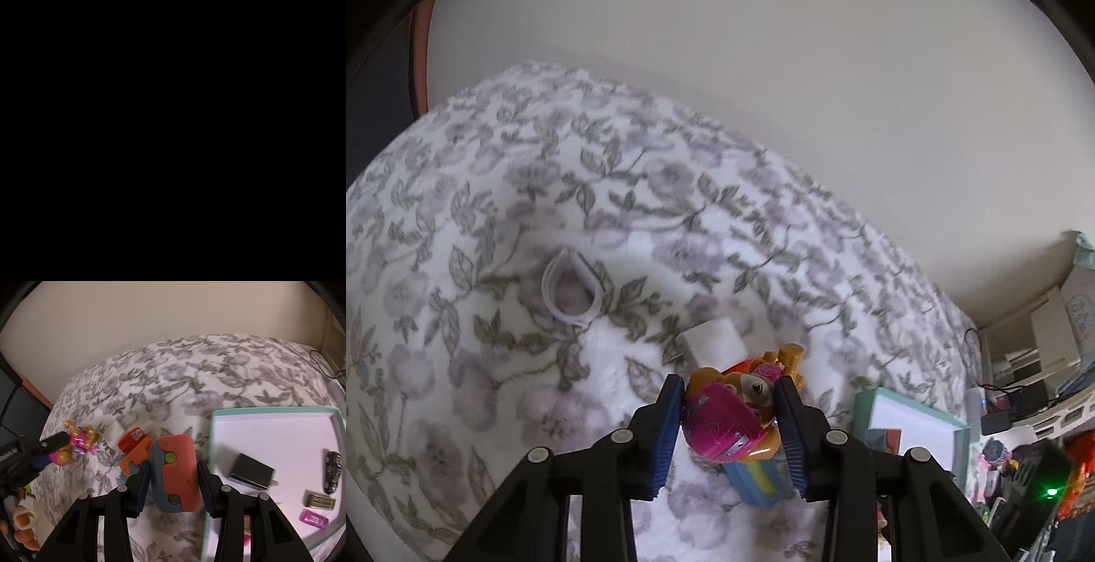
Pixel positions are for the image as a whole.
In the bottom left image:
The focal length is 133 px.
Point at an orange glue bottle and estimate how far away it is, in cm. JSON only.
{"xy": [133, 438], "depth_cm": 21.4}
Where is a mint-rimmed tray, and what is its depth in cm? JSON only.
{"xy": [211, 445], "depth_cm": 15.9}
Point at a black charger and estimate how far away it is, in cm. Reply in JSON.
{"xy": [251, 472], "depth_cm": 11.8}
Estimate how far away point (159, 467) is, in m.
0.10
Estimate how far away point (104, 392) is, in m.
0.34
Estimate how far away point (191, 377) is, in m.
0.26
